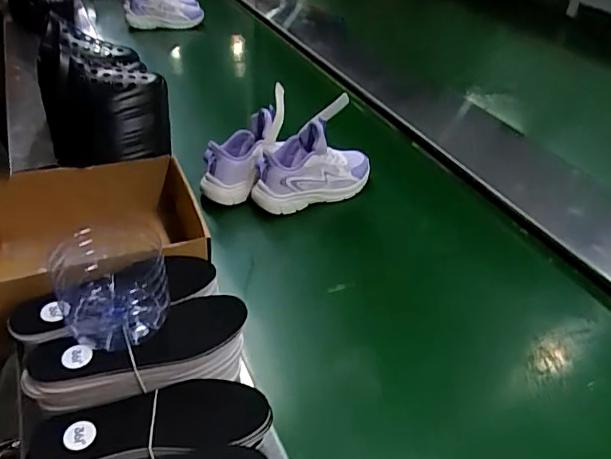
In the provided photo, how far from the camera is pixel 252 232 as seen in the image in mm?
831

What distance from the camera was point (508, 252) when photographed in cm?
82.9

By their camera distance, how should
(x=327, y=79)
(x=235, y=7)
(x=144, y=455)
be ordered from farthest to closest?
(x=235, y=7), (x=327, y=79), (x=144, y=455)

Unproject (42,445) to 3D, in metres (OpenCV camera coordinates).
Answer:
(-0.237, 0.194, 0.441)

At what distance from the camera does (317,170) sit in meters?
0.86

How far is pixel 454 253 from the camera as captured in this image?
81.4 cm

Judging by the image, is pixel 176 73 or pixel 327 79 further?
pixel 176 73

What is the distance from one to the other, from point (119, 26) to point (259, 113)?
0.98 m

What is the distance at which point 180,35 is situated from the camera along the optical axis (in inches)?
61.53

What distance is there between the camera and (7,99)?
109.4 cm

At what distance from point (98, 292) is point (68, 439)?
0.15 metres

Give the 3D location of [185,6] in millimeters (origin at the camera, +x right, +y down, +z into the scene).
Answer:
(-365, -678, 1489)

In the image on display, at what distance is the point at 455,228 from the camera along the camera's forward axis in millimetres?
843

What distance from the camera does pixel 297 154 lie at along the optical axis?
88.1 centimetres

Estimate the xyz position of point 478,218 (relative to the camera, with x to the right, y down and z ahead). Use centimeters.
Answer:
(30.3, -1.9, 85.7)

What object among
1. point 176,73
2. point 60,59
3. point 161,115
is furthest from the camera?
point 176,73

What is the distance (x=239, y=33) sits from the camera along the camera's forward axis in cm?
163.9

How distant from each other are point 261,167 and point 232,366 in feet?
1.27

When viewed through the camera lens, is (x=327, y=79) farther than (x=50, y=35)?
Yes

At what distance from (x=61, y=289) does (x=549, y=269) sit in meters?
0.73

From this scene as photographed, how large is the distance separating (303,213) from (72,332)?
18.80 inches

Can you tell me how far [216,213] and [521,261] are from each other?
52.8cm

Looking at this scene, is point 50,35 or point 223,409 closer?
point 223,409
